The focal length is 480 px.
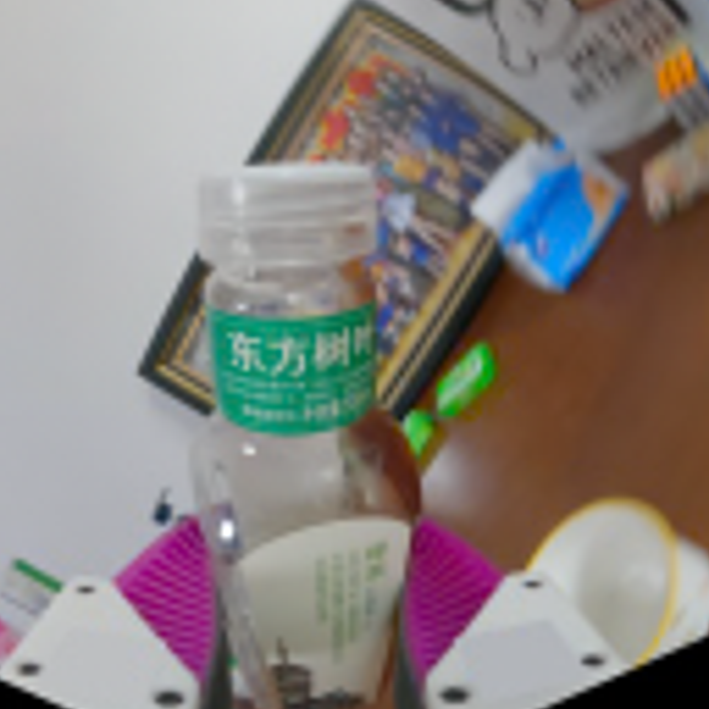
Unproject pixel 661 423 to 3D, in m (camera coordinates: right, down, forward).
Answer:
(0.215, 0.051, 0.283)

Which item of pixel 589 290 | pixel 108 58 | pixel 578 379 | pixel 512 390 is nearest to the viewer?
pixel 578 379

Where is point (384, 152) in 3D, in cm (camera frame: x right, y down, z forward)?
(4.2, -25.1, 56.9)

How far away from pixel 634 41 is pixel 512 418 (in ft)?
1.282

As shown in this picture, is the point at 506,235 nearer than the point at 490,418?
Yes

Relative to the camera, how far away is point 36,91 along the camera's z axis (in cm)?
52.1

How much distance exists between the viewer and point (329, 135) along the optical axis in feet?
1.858

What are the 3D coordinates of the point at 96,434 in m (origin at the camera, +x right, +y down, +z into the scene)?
(-0.416, 0.138, 0.705)

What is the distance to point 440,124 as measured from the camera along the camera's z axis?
55.8 cm

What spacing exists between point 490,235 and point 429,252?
0.266ft

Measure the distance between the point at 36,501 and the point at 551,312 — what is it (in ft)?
2.931

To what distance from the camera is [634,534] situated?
18.9 cm

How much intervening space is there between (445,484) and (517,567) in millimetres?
157

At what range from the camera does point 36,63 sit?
19.91 inches

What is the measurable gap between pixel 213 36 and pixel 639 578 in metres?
0.732

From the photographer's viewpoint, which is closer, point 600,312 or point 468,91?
point 600,312

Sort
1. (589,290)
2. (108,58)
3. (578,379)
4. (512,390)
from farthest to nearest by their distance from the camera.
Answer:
1. (108,58)
2. (512,390)
3. (589,290)
4. (578,379)

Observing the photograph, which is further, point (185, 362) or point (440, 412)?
point (185, 362)

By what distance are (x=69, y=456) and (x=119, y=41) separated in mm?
674

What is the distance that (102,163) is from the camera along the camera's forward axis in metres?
0.577

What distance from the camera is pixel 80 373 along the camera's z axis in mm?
669

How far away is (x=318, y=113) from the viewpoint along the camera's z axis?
559 mm

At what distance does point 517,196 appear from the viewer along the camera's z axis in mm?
428
